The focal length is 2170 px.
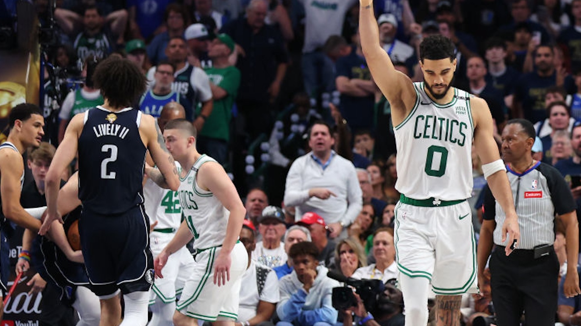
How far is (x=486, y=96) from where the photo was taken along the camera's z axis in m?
25.6

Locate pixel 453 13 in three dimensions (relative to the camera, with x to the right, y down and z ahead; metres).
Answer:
(2.27, -2.08, 30.16)

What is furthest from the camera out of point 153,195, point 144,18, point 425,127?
point 144,18

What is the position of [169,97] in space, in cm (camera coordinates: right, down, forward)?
(-136, -74, 2451)

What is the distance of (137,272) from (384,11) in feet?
51.6

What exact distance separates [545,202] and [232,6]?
14.7 meters

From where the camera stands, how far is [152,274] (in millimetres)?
14934

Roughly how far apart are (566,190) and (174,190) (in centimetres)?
312

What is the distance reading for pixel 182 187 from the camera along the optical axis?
52.1 feet

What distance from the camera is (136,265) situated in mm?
14691

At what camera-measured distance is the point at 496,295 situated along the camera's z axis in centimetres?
1627

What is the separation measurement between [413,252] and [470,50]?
15069 millimetres

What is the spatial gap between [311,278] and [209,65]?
7.37 m

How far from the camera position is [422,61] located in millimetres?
14174

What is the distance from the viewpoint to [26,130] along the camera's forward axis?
16.8 m

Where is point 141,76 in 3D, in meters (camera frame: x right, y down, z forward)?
(-1.03, -0.59, 14.97)

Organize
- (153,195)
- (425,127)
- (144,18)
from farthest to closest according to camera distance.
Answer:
1. (144,18)
2. (153,195)
3. (425,127)

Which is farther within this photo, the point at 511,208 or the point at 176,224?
the point at 176,224

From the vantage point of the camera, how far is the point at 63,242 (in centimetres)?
1650

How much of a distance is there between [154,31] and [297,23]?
6.54 feet

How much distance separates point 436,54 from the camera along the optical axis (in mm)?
13952

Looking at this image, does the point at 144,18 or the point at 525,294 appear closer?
the point at 525,294

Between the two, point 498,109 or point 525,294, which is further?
point 498,109
